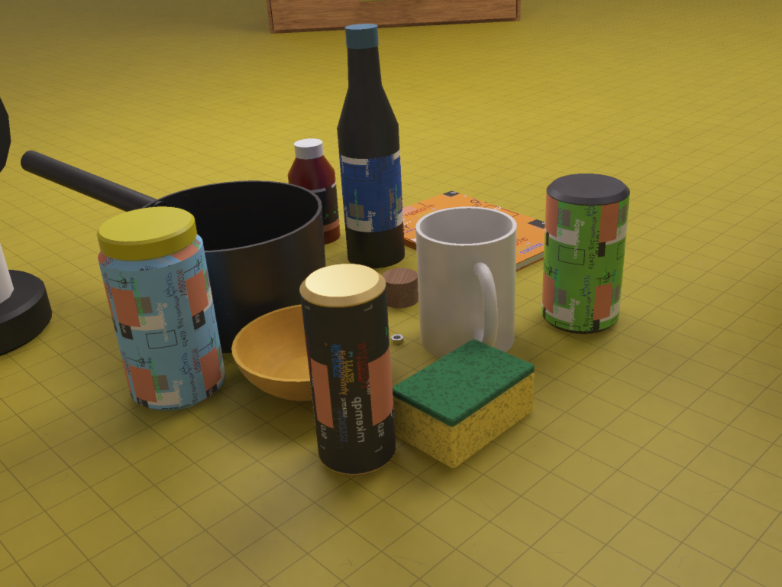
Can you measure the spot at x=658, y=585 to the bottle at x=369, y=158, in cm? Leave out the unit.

46.5

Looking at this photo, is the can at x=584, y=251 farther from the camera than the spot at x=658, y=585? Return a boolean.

true

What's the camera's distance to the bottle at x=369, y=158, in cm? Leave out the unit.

76.8

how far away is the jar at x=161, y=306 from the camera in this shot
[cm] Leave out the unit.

56.9

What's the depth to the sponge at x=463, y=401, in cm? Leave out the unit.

53.6

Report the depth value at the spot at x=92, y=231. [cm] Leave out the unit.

94.8

